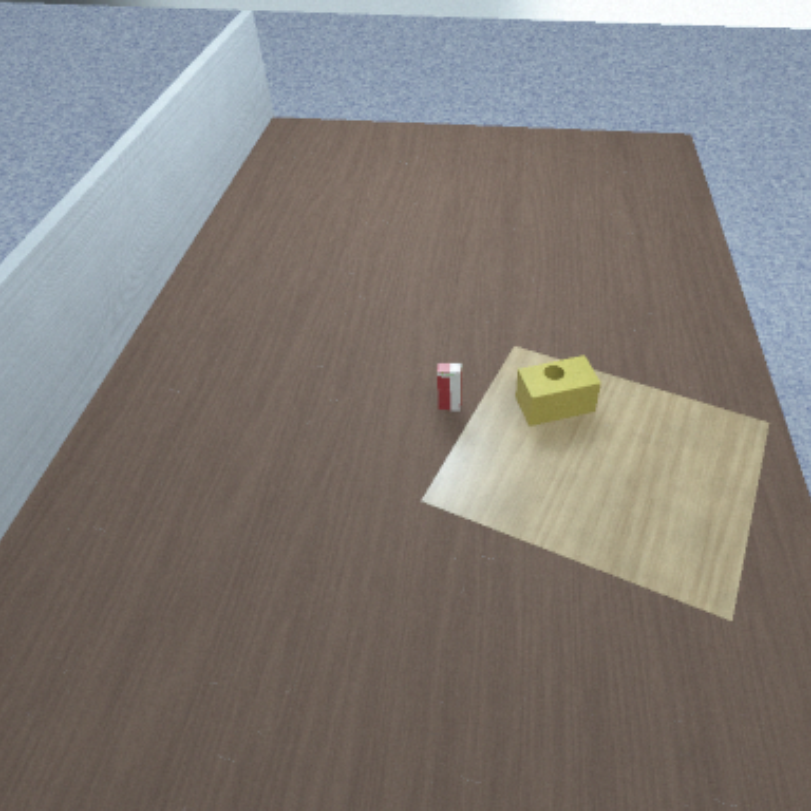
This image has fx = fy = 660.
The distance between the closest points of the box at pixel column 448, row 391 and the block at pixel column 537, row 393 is 0.070 meters.
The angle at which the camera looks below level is 47°.
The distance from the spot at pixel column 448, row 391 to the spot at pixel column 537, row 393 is 0.109 meters.
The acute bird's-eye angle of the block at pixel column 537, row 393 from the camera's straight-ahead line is 81°.
